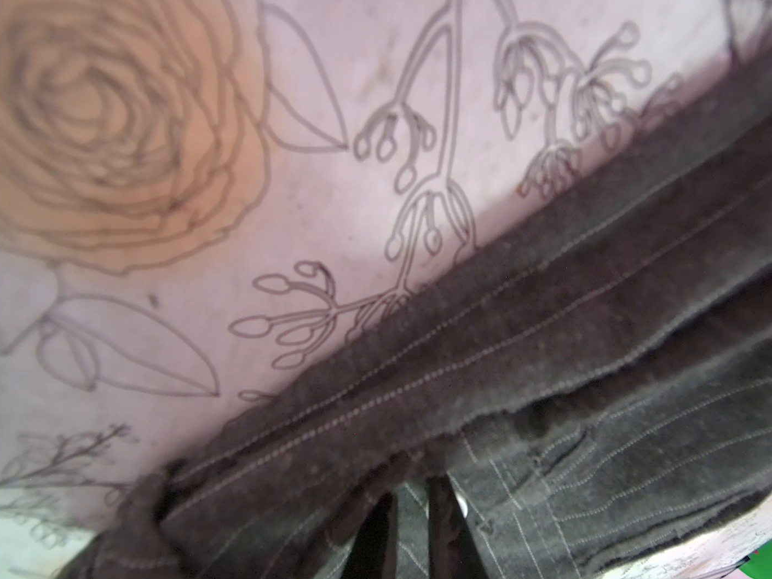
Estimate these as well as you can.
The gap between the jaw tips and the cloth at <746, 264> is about 0.08m.
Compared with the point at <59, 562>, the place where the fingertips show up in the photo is higher.
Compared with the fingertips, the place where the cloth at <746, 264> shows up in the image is higher.
